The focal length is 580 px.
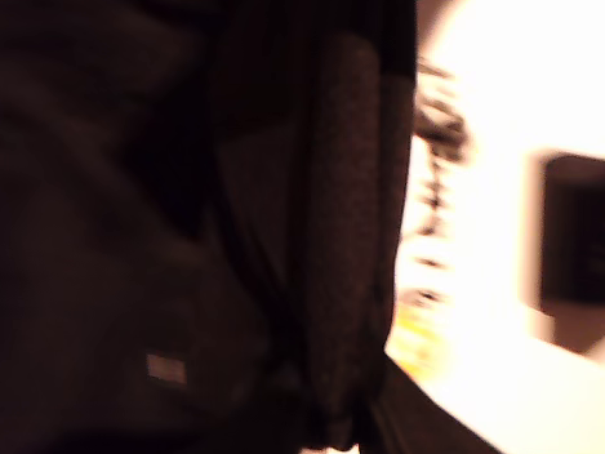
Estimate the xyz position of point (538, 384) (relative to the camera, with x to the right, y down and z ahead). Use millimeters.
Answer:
(145, 97, 353)

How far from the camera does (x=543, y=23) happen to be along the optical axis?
0.365 meters

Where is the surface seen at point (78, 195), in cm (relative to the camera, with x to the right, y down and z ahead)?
(-10.8, -1.5, 28.8)

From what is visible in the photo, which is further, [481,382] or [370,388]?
[481,382]

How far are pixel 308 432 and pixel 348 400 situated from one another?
1.1 centimetres

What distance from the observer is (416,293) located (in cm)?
33.5

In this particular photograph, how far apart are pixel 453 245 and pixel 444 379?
0.078 m

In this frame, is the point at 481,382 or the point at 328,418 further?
the point at 481,382

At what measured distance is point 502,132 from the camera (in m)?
0.355

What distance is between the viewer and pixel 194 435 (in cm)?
24.6

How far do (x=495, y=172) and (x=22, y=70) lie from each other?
266 millimetres

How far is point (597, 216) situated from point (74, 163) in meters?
0.311

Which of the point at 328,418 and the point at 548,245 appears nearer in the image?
the point at 328,418

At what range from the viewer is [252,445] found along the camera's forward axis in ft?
0.276

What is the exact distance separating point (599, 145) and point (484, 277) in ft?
0.393

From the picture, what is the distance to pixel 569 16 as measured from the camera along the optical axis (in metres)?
0.370

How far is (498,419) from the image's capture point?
13.57 inches

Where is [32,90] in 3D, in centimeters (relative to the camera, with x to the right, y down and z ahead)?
(-13.2, -6.7, 29.3)

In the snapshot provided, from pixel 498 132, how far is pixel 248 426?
1.008 ft

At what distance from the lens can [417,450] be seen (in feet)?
0.265

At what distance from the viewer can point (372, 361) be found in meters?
0.108
